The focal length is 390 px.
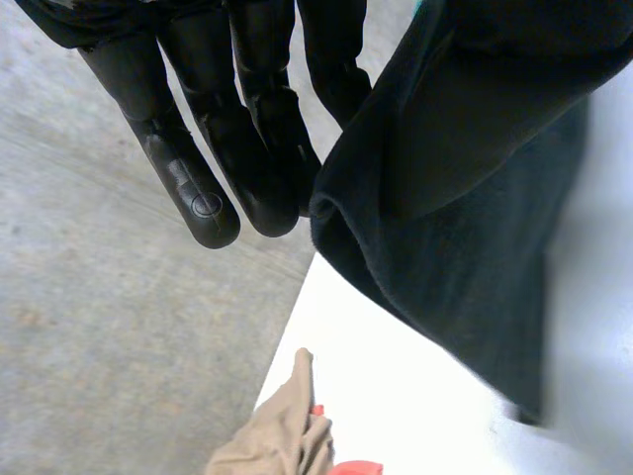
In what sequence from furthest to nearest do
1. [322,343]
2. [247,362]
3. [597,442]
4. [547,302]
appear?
[247,362] > [322,343] > [547,302] > [597,442]

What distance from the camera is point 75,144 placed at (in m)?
0.662

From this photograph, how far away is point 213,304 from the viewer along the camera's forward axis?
2.393 ft

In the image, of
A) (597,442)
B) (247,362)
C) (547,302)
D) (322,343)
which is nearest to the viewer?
(597,442)

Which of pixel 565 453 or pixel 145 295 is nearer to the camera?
pixel 565 453

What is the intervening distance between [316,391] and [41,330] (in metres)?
0.448

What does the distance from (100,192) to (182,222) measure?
14.5 cm

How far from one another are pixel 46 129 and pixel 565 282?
0.767m

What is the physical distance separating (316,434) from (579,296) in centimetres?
32.6

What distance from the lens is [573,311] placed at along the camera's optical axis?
290 millimetres

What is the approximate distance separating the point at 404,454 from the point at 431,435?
0.124 feet

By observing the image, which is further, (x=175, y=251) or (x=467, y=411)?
(x=175, y=251)

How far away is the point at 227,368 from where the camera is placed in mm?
727

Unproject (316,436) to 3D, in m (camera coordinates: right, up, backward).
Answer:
(-0.002, -0.236, -0.464)

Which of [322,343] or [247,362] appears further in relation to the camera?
[247,362]

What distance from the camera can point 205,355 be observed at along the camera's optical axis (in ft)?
2.338

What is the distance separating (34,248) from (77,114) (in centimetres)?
24.2

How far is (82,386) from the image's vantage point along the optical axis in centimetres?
62.6

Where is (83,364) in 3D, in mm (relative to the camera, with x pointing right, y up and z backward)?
(-383, -203, -630)

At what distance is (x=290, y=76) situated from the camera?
0.855 meters

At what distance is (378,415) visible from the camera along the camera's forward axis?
0.420 metres

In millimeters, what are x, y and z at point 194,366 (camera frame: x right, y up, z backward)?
(-223, -228, -702)

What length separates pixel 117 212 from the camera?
2.224 ft
